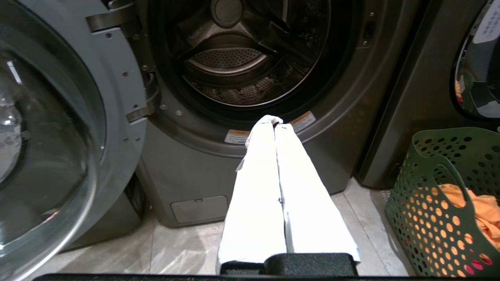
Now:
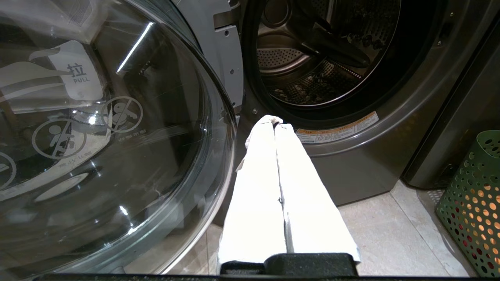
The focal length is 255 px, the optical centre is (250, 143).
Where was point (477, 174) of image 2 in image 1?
[412, 174]
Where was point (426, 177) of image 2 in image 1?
[379, 176]
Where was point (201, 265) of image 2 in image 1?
[143, 266]
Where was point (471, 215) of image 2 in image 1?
[409, 215]
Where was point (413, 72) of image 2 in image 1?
[342, 71]
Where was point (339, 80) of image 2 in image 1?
[290, 79]
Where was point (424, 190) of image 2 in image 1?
[377, 189]
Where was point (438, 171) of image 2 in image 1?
[388, 171]
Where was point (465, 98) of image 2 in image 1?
[402, 97]
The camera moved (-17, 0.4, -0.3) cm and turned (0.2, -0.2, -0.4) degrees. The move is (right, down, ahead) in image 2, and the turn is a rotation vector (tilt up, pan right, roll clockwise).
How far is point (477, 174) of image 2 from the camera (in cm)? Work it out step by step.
In image 1: (412, 174)
Lens distortion: small
With the camera's turn undone = (412, 174) rotated by (-0.2, 0.2, 0.4) degrees = (413, 176)
Parallax in x = 413 - 477 = -64 px
Pixels from centre = 413 - 250 = 163 px
Depth = (focal length * move right - pixels from centre * move ahead) / parallax = (255 * (-17) - 163 * (-0.3)) / (-64) = (-4335 - (-48.9)) / (-64) = -4286.1 / (-64) = 67.0 cm
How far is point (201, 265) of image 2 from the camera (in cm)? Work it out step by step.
In image 1: (143, 266)
Lens distortion: small
With the camera's turn undone = (143, 266) rotated by (-0.2, 0.2, 0.4) degrees = (143, 266)
Parallax in x = 143 - 201 = -58 px
Pixels from centre = 143 - 250 = -107 px
Depth = (focal length * move right - pixels from centre * move ahead) / parallax = (255 * (-17) - (-107) * (-0.3)) / (-58) = (-4335 - 32.1) / (-58) = -4367.1 / (-58) = 75.3 cm
